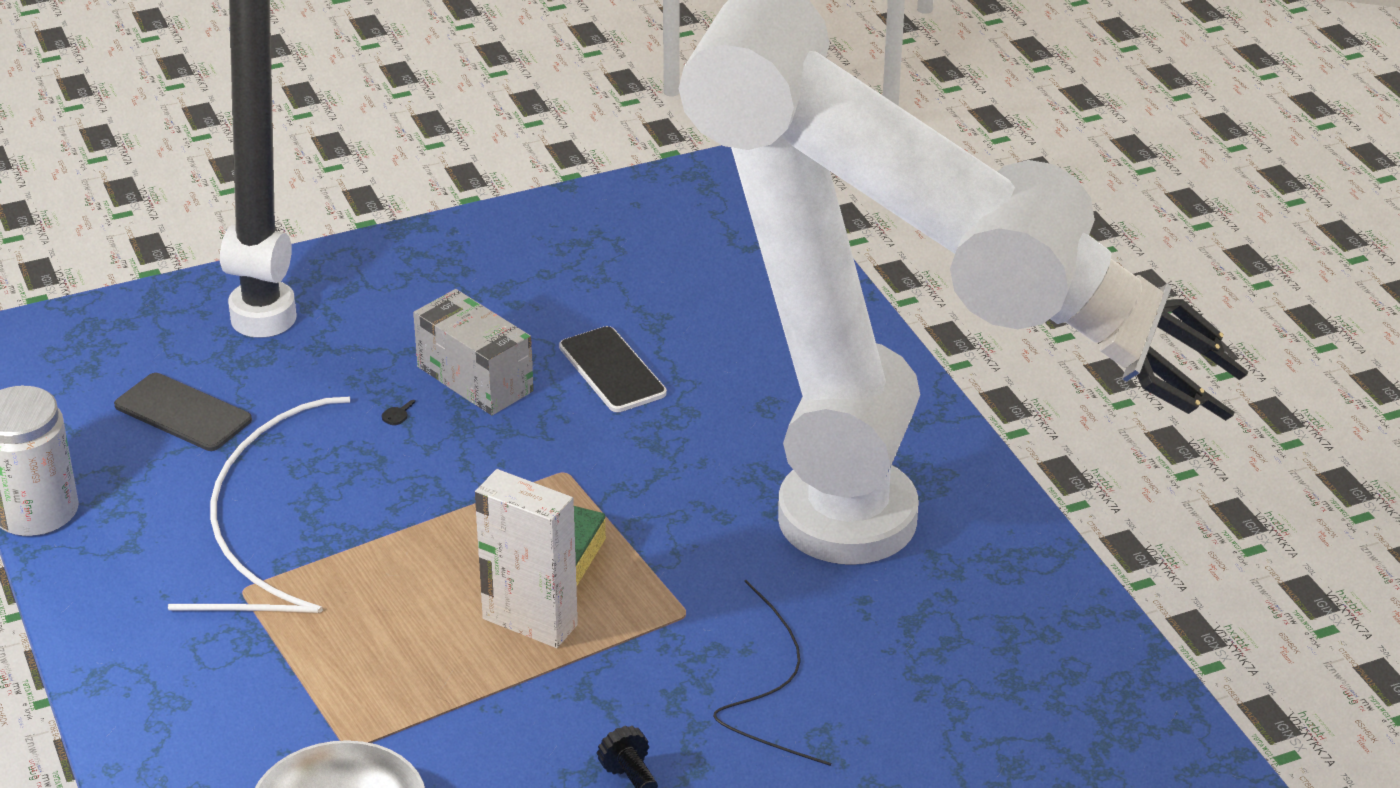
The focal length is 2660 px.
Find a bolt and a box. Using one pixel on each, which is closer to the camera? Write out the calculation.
Bolt: at (627, 755), depth ≈ 244.1 cm
Box: at (473, 351), depth ≈ 285.6 cm
Comparison: 244.1 < 285.6
Answer: bolt
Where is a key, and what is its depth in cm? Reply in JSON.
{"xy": [396, 414], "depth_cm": 288.5}
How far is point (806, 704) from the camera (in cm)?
254.1
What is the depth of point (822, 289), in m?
2.541
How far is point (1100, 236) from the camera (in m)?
4.236
